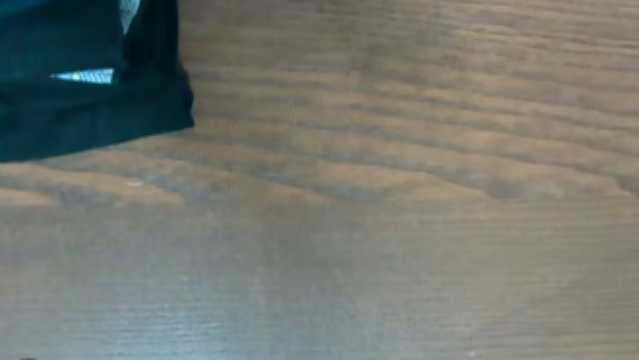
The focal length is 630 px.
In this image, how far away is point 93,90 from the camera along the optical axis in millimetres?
297

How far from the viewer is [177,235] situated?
319 millimetres

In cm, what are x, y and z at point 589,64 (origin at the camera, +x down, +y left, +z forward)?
(-6.8, -15.9, 36.0)

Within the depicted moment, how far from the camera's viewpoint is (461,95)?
1.139 feet

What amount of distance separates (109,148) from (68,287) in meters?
0.070

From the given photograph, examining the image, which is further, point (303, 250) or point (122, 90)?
point (303, 250)

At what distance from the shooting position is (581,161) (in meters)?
0.352

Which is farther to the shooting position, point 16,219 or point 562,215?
point 562,215

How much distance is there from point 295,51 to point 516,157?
0.445 ft

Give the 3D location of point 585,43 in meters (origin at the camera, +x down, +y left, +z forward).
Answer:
(-0.081, -0.158, 0.362)

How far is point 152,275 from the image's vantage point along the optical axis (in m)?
0.315

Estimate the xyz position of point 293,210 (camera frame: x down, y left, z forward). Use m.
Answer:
(0.015, 0.013, 0.328)

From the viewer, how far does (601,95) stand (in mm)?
359

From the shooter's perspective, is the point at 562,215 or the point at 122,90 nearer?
the point at 122,90

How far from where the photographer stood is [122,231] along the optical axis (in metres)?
0.316

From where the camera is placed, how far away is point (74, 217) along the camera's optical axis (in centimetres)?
31.3

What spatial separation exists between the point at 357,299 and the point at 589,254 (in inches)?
5.33

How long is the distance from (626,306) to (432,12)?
0.199 meters

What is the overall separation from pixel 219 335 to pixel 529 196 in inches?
7.17

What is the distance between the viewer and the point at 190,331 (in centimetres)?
31.4

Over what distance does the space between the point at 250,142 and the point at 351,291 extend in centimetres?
9.3
